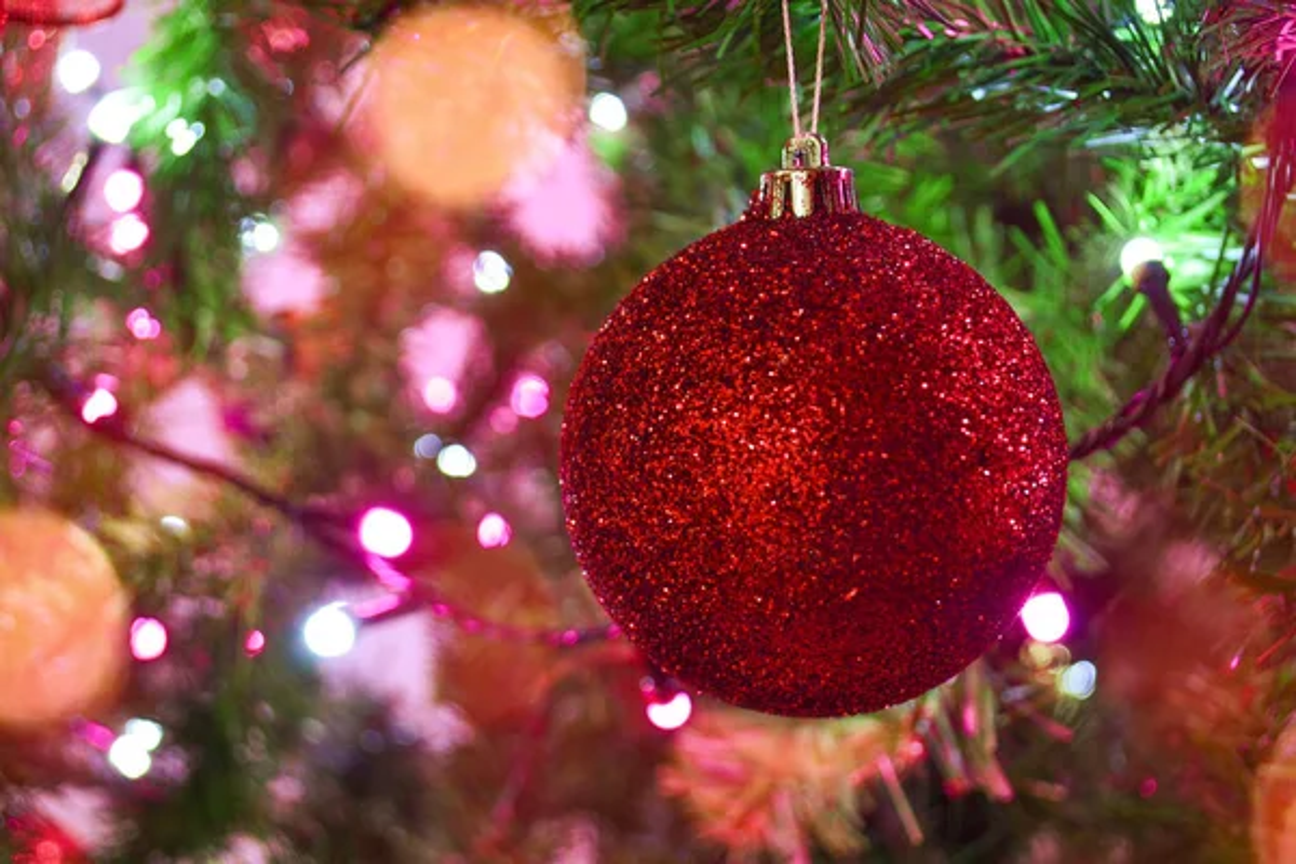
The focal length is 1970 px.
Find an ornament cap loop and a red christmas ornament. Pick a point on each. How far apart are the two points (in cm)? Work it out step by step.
Ornament cap loop: pixel (804, 184), depth ≈ 28.0 cm
Red christmas ornament: pixel (813, 456), depth ≈ 26.0 cm
Difference in the image plane ≈ 3.9 cm
Depth difference = 28.0 − 26.0 = 2.0 cm
Distance = √(difference in the image plane² + depth difference²) = √(3.9² + 2.0²) = 4.4 cm
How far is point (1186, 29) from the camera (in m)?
0.303
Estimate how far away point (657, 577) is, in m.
0.271
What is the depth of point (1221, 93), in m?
0.305
